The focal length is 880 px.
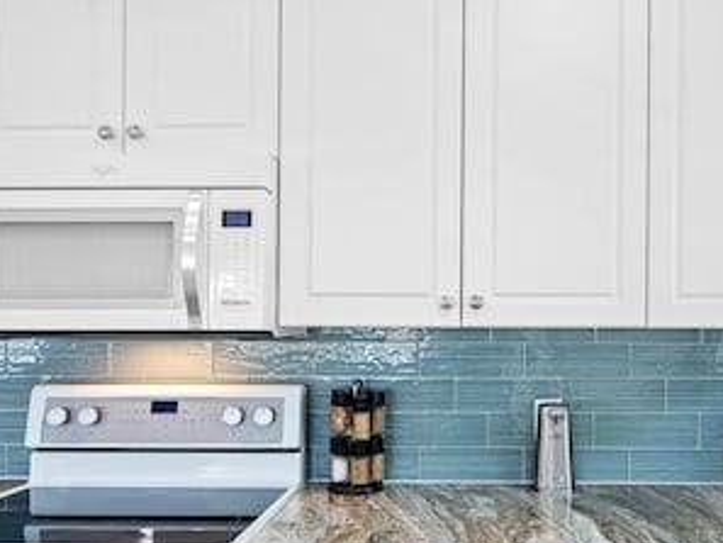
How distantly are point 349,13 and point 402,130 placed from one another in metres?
0.30

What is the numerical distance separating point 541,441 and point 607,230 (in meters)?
0.59

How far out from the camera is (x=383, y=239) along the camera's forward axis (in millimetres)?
2062

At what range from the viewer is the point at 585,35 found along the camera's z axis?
2020 mm

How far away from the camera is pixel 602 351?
2.29m

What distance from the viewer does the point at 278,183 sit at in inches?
82.5

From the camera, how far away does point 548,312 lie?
6.60ft

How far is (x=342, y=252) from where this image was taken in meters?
2.07

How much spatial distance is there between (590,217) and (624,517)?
27.2 inches

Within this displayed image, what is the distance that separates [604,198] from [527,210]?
18 centimetres

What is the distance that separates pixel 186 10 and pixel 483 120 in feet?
2.43

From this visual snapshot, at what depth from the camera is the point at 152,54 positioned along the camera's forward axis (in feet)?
7.07

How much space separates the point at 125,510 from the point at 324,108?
1.05 m

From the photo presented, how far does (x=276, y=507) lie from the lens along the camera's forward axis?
2.07m

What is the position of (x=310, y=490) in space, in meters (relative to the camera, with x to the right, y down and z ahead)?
(-0.13, 0.57, 2.27)

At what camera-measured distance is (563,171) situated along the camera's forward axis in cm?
201

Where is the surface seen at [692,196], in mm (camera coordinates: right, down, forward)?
(766, -175, 1970)

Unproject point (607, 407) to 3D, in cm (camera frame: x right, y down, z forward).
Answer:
(66, 36, 228)
